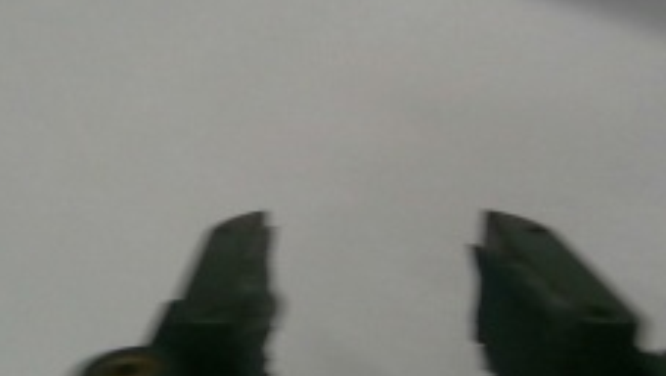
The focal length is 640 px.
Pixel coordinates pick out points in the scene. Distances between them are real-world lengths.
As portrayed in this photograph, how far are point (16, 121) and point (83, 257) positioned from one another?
68mm

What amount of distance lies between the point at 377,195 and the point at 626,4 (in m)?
0.11

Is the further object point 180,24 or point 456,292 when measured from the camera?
point 180,24

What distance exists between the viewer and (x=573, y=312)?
7.2cm

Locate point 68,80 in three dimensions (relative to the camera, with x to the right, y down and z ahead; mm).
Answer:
(-95, -38, 230)

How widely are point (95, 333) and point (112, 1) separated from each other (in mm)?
141

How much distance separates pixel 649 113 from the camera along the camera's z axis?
18.5 centimetres

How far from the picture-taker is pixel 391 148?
19.2 centimetres

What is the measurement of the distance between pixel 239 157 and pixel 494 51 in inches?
3.47

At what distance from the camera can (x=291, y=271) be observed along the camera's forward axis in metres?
0.17

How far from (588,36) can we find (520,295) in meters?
0.15

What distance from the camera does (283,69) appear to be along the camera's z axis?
0.22 meters

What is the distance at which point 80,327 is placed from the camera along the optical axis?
0.17 metres

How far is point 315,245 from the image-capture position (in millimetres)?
176

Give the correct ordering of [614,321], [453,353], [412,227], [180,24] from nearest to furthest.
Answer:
1. [614,321]
2. [453,353]
3. [412,227]
4. [180,24]

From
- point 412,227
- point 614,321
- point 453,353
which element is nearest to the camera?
point 614,321

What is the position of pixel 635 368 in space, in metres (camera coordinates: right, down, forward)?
(0.034, 0.020, 0.071)

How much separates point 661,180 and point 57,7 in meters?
0.23

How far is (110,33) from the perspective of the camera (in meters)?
0.24

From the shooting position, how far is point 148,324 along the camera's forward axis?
0.17m

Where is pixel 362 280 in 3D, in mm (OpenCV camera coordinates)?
(8, 25, 168)

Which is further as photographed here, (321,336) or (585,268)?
(321,336)

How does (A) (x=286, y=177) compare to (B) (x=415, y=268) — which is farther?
(A) (x=286, y=177)
